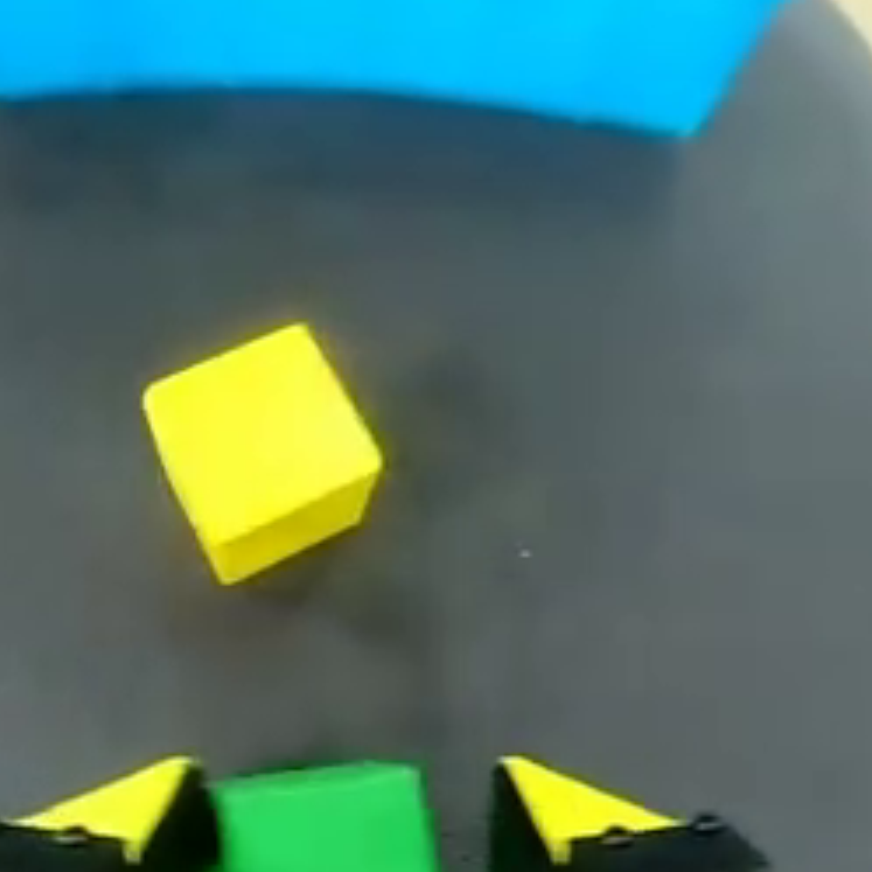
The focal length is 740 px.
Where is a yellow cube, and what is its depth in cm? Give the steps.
Location: (267, 457)
Opposite edges: (175, 492), (352, 408)
Span in pixels = sqrt((352 - 175)^2 + (492 - 408)^2) = 196 px
Real span: about 3.1 cm
Depth = focal length * real span / span in pixels = 740 * 3.1 / 196 = 11.7 cm
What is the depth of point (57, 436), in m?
0.14
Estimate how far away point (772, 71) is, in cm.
21.3
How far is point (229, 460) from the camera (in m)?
0.11
